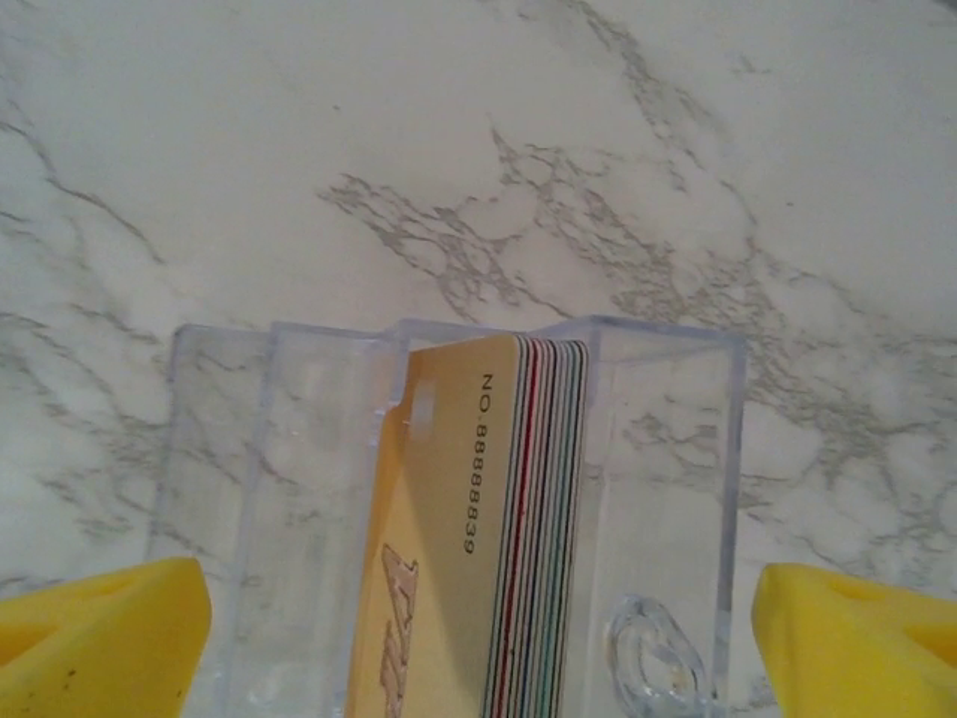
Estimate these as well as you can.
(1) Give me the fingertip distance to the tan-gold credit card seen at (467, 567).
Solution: 1.6 centimetres
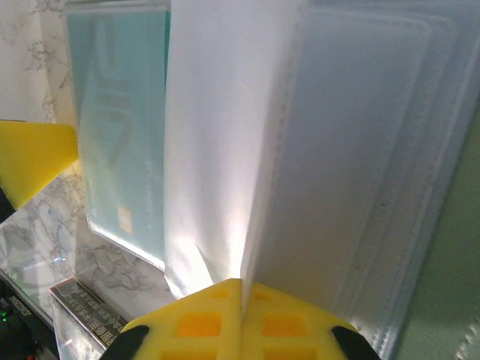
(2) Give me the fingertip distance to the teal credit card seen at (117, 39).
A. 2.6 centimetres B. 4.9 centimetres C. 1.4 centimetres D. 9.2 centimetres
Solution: D
